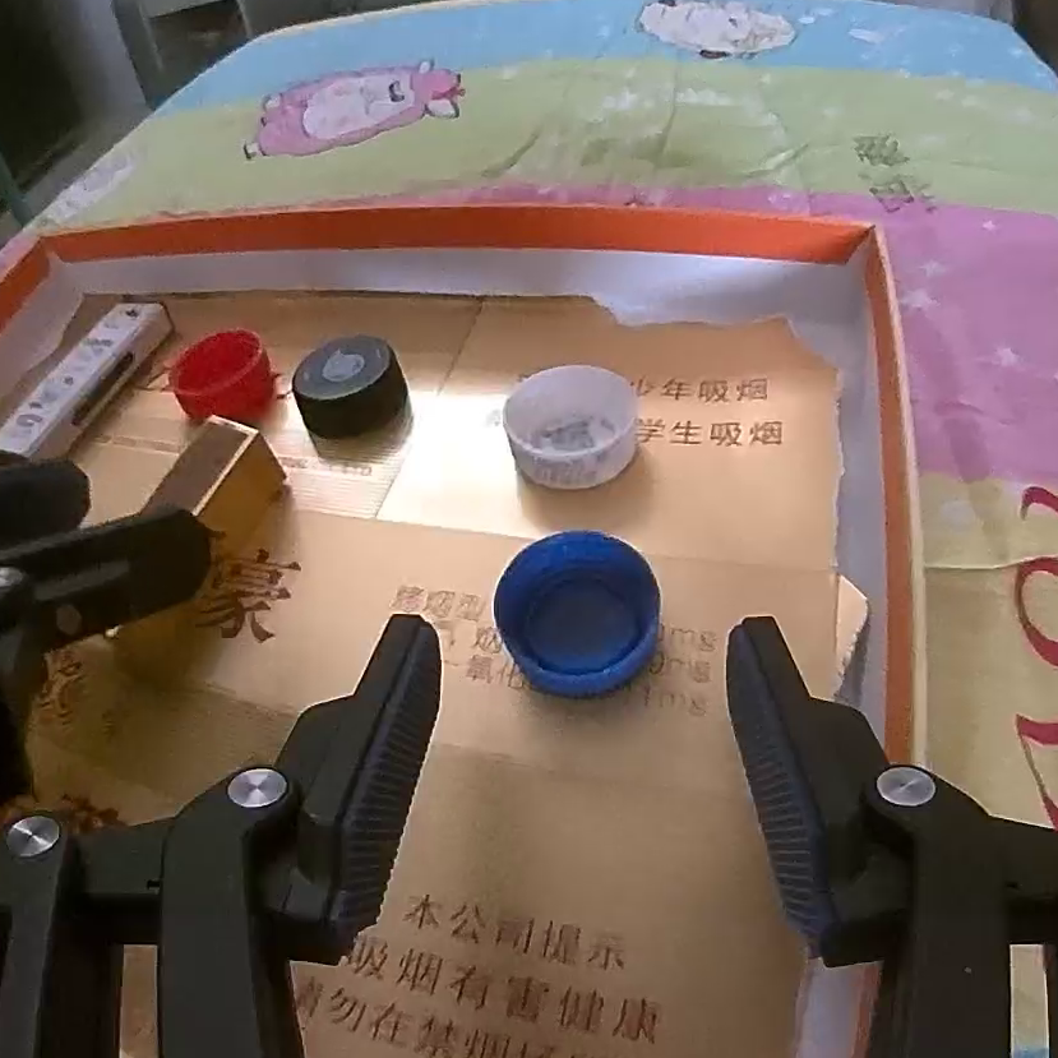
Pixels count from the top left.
Input: With fingers that open to 1 centimeter, is the blue cap seen at (x=578, y=596) too wide for the gripper to close around it? Reply YES or NO.
Output: YES.
Input: Is the width of the black cap seen at (x=345, y=383) over 6 centimeters? Reply YES or NO.
Output: NO.
Input: In the wrist camera image, does the blue cap seen at (x=578, y=596) need to be moved right or left to be at the black cap seen at (x=345, y=383)?
Output: Left.
Input: Which horizontal direction must the red cap seen at (x=223, y=372) itself travel to be centred in the picture?
Output: Right.
Input: With respect to the image's vertical axis, is the blue cap seen at (x=578, y=596) displaced down or up from the black cap seen at (x=345, y=383)?
Output: Down.
Input: Quick one: in the image, is the red cap seen at (x=223, y=372) down or up from the blue cap seen at (x=578, y=596)?
Output: Up.
